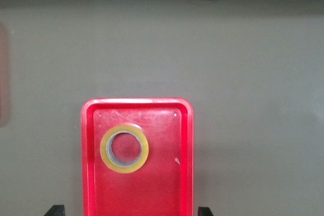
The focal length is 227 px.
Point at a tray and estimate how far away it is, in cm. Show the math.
Position in the image: (135, 204)
Edge pixels: (82, 166), (193, 166)
Size in the image = 193 - 82 = 111 px
Physical size ~ 26.7 cm
Depth = focal length * physical size / size in the image = 227 * 26.7 / 111 = 54.6 cm
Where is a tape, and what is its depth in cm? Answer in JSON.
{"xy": [124, 147], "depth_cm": 56.5}
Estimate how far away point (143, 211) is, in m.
0.57
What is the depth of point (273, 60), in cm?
55.1
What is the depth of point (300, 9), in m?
0.54
